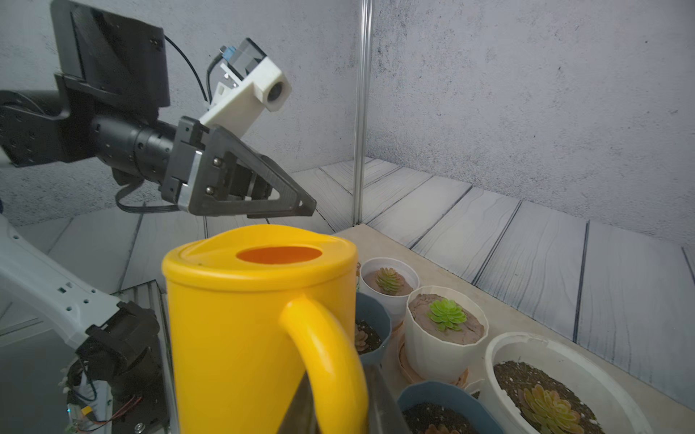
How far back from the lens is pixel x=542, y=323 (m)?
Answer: 0.578 metres.
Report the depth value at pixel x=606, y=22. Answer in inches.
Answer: 16.1 inches.
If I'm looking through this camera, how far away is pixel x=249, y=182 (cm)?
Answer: 22.3 centimetres.
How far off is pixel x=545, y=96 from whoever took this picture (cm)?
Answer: 49.7 centimetres.
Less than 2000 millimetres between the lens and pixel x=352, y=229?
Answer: Yes.
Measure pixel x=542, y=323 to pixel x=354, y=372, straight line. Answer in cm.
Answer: 71.7 centimetres.
